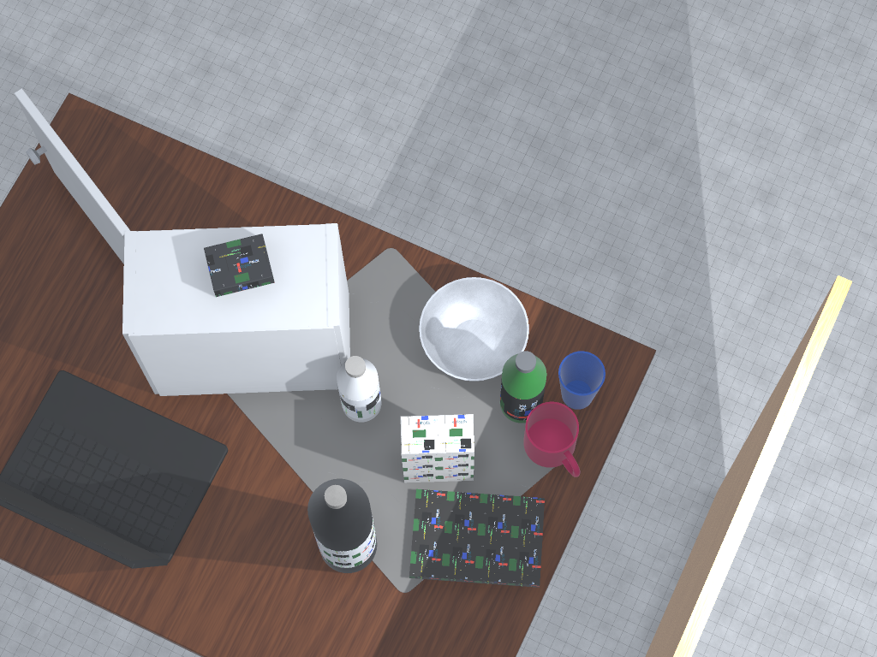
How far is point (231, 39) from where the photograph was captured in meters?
3.749

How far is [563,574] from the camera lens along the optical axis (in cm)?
337.3

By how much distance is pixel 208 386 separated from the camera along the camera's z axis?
2.797m

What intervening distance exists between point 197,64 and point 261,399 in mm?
1135

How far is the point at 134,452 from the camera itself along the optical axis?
9.171 ft

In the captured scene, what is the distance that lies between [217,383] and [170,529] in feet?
0.766

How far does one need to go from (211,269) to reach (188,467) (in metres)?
0.377

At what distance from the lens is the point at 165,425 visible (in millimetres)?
2809

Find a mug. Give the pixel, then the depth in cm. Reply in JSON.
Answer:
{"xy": [552, 436], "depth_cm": 280.3}

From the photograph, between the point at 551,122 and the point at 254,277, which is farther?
the point at 551,122

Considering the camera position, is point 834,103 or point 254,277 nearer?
point 254,277

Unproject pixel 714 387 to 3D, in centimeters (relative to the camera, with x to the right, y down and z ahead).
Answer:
(53.4, 11.5, 349.0)

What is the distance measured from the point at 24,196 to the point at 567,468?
99.2cm

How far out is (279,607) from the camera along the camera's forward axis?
272.6cm

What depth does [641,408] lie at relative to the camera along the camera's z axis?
11.411 feet

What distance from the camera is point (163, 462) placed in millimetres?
2790

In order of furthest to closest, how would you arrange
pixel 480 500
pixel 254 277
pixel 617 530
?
pixel 617 530
pixel 480 500
pixel 254 277

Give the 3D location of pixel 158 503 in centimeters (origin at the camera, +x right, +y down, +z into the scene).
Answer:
(-42.8, 26.8, 276.9)
